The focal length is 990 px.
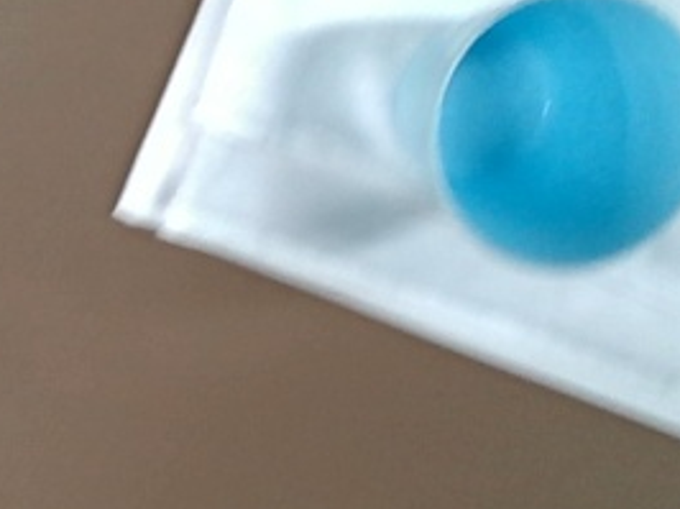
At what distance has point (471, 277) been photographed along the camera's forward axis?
365 millimetres

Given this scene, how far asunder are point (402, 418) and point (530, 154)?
0.350 feet

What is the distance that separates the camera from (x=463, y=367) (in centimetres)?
37.9

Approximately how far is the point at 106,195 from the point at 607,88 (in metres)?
0.17

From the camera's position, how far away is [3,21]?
0.32 meters

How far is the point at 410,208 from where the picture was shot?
0.35 metres

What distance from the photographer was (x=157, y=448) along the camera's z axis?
1.200 feet

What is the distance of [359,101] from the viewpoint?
0.34 metres

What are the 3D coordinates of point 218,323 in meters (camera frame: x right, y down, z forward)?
(-0.045, 0.025, 0.358)

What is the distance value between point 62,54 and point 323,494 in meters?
0.19

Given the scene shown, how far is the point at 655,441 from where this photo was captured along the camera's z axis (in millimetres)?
399

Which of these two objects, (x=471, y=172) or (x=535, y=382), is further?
(x=535, y=382)

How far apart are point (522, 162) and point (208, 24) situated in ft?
0.39

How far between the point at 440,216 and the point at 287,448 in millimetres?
103

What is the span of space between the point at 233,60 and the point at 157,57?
2.6 centimetres

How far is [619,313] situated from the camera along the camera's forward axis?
1.244ft

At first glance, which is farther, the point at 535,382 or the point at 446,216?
the point at 535,382

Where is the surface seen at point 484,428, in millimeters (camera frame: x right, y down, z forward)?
(52, 65, 386)

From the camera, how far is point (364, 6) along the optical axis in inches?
13.26

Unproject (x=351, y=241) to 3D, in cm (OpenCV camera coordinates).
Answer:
(0.3, -0.5, 35.4)

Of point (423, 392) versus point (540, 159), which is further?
point (423, 392)
